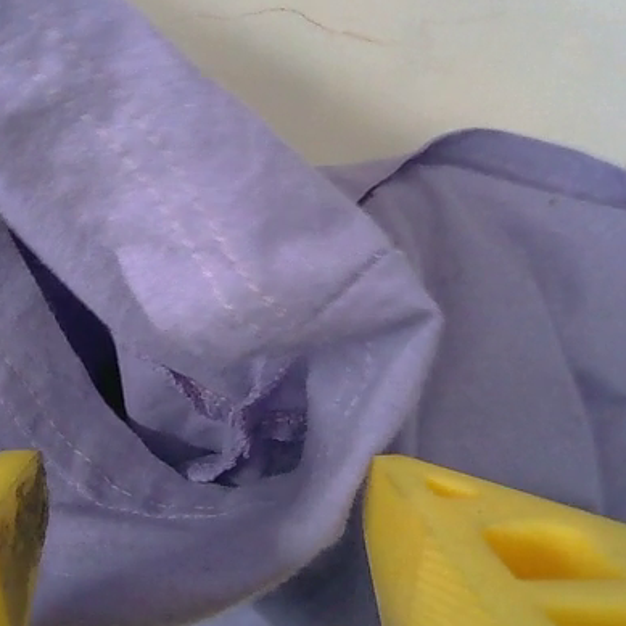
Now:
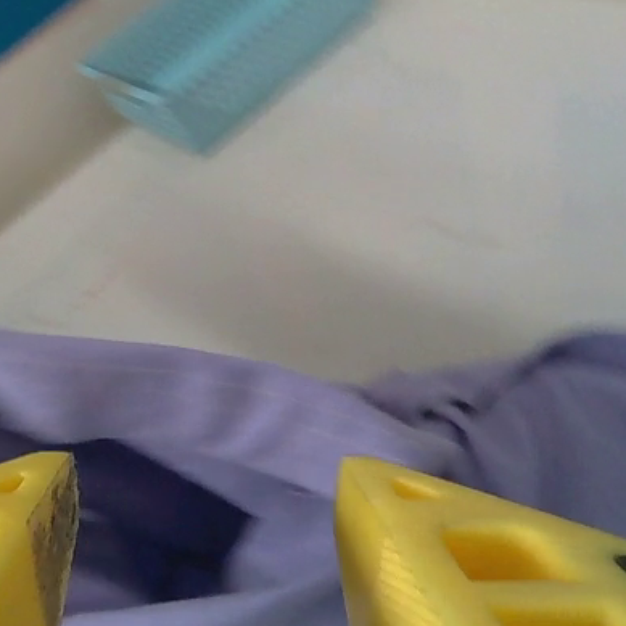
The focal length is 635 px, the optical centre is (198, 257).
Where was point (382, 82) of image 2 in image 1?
out of view
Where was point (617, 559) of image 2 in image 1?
on the gripper
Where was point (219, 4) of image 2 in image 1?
out of view
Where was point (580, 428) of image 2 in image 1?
[463, 234]
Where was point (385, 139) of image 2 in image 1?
out of view
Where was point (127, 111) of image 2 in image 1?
out of view
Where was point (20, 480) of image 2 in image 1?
on the gripper
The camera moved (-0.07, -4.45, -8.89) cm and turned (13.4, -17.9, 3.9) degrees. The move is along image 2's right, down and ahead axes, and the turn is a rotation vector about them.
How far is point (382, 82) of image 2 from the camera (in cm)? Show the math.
Match in image 1: out of view, so can't triangulate
Depth ~ 61.2 cm
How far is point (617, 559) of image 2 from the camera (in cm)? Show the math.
Match in image 1: it moves with the camera, so can't triangulate
Depth ~ 6.3 cm
